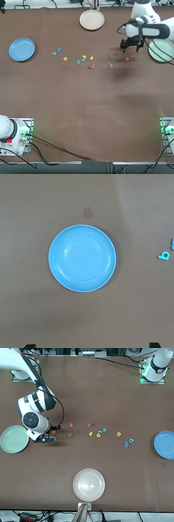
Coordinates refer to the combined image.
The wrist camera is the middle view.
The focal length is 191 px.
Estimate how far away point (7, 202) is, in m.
0.554
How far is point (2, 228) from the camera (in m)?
0.565
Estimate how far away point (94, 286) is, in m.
0.575
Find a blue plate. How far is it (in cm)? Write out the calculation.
Pixel: (82, 258)
Opposite edges: (67, 228), (97, 288)
Size in the image = √((97 - 67)² + (288 - 228)²) = 67 px
True size ≈ 19.9 cm
Depth = focal length × true size / size in the image = 191 × 19.9 / 67 = 56.7 cm
